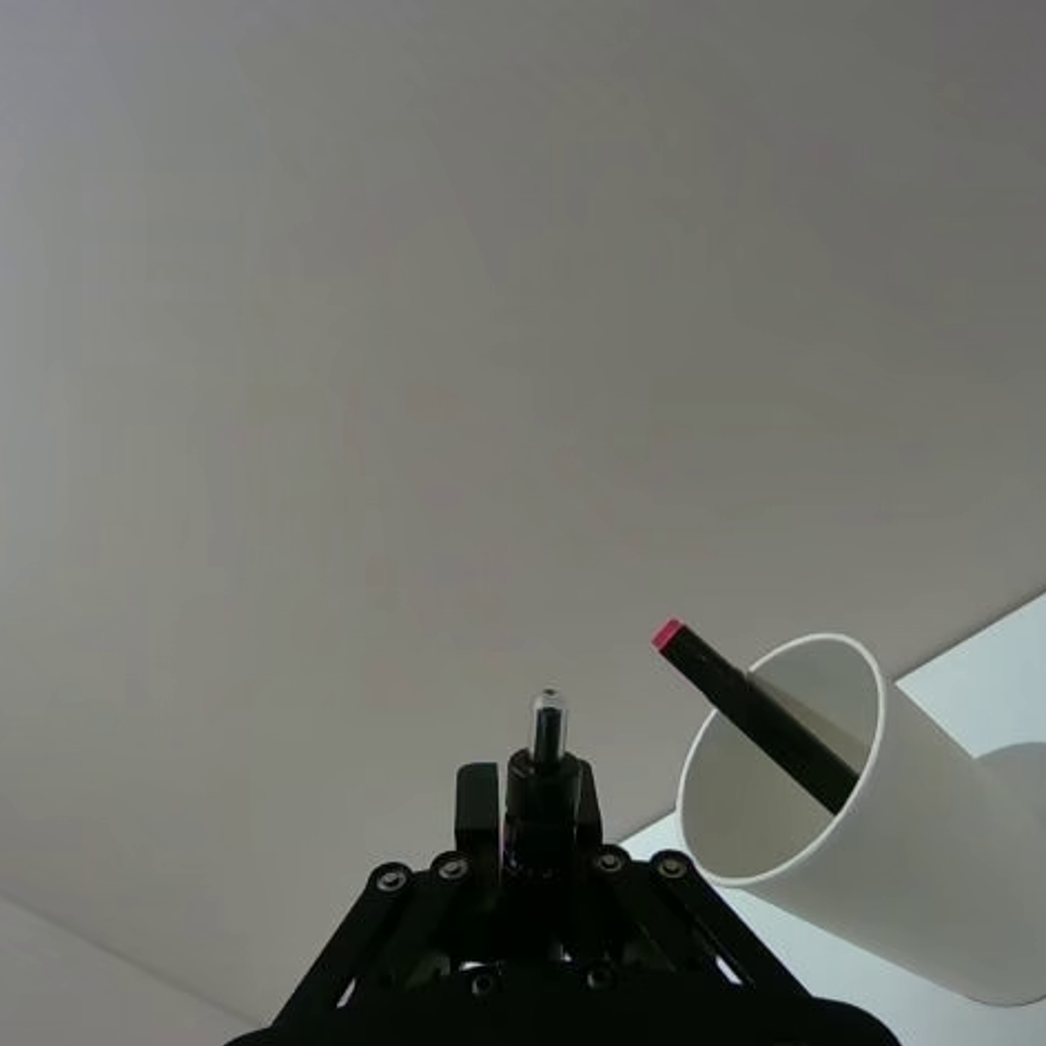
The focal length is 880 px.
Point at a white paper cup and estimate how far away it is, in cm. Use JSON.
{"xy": [934, 869], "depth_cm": 24.7}
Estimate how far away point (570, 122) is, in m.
0.306
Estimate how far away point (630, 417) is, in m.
0.373
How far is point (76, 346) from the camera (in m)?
0.406
